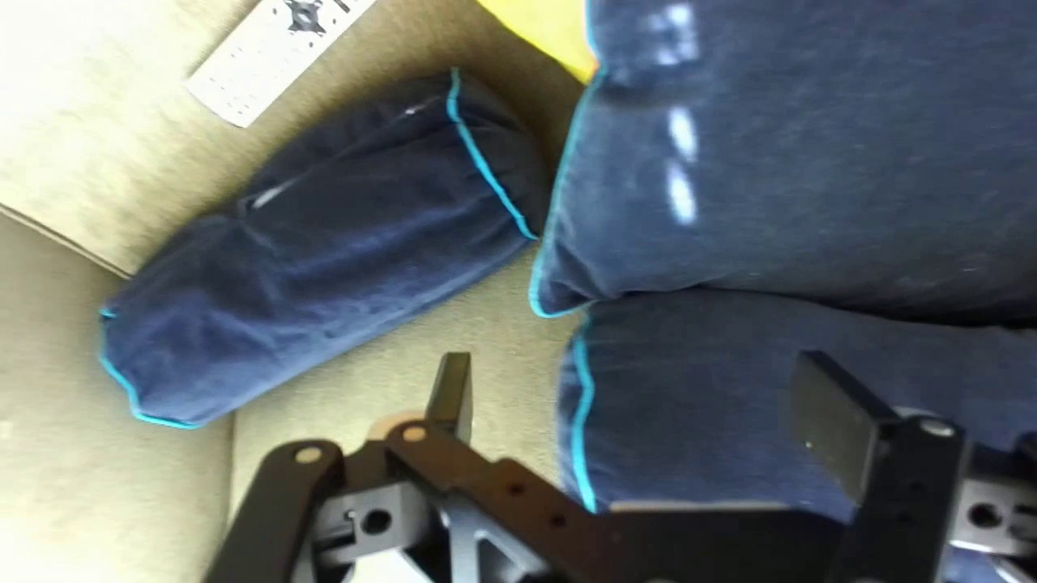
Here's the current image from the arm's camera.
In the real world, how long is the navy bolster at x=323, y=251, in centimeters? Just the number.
43.1
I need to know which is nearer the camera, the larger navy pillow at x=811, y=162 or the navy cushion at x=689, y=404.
larger navy pillow
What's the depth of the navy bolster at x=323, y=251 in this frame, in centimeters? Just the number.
48.1
